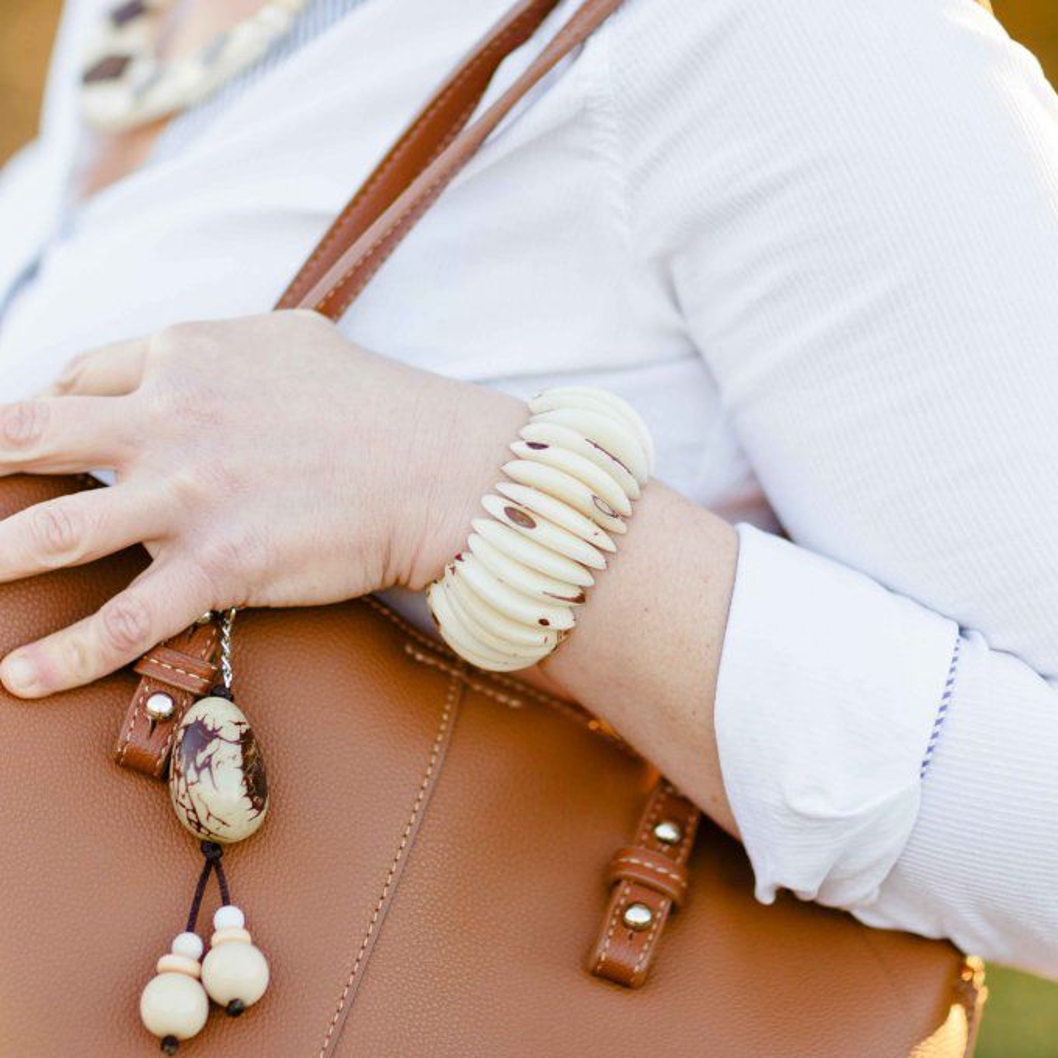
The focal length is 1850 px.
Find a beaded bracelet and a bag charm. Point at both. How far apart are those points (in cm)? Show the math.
Beaded bracelet: pixel (545, 529), depth ≈ 50.4 cm
Bag charm: pixel (218, 822), depth ≈ 48.8 cm
Gap in the image plane ≈ 11.6 cm
Depth gap = 50.4 - 48.8 = 1.6 cm
Distance = sqrt(gap in the image plane^2 + depth gap^2) = sqrt(11.6^2 + 1.6^2) = 11.7 cm
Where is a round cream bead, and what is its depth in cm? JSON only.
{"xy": [175, 1005], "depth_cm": 47.6}
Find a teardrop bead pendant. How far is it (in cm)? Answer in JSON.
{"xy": [218, 772], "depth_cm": 48.5}
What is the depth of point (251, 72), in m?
0.601
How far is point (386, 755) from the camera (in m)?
0.529
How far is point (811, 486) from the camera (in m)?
0.516
